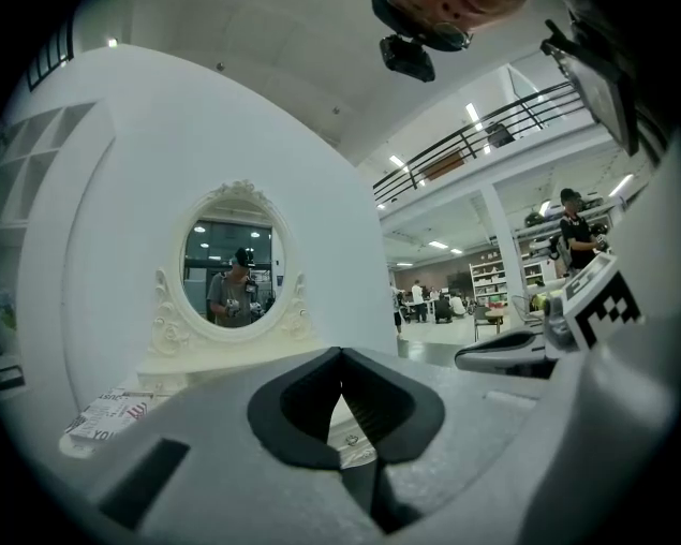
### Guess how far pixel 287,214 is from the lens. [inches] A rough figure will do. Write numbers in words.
thirty-one inches

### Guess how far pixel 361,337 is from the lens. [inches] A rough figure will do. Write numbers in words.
thirty-seven inches

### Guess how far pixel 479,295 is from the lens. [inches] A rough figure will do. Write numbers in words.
one hundred eighty-two inches

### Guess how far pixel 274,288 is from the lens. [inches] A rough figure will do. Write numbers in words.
twenty-eight inches

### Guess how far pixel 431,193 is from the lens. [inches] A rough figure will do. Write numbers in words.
one hundred five inches

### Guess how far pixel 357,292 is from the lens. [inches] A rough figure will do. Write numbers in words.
thirty-nine inches

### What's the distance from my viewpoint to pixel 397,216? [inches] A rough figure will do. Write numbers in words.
one hundred thirty-nine inches

